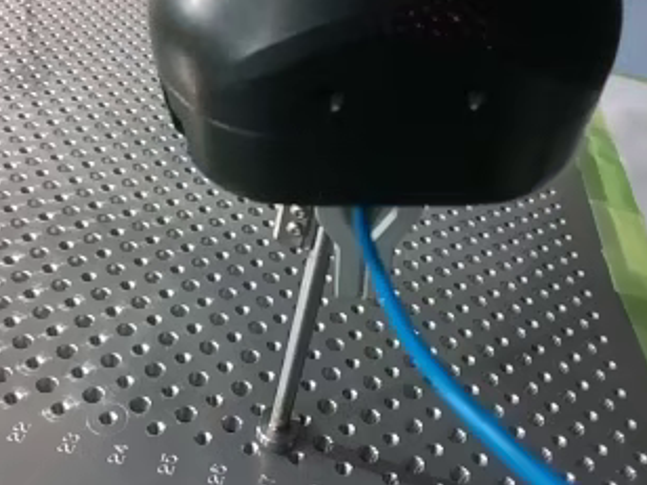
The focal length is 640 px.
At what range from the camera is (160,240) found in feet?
1.18

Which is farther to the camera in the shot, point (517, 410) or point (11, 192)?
point (11, 192)

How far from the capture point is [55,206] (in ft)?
1.20

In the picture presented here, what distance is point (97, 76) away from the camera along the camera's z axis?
0.50 meters

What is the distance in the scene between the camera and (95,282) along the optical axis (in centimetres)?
32.3

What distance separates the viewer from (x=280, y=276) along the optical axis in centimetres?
35.4

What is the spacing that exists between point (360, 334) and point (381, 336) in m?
0.01

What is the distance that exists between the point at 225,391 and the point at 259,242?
0.12 metres

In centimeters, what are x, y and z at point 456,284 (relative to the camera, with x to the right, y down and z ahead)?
(8.0, 2.5, 38.2)

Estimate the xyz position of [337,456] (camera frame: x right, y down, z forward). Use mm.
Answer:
(6, 91, 268)

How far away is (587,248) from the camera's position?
440 millimetres

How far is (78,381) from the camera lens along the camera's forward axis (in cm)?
27.3

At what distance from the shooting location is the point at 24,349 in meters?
0.28

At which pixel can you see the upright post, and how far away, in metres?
[299, 326], 0.229 metres

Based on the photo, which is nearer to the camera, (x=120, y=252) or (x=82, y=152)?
(x=120, y=252)

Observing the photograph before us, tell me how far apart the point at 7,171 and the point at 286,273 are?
180mm

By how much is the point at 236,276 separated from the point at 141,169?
4.70 inches

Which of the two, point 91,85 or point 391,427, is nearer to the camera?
point 391,427
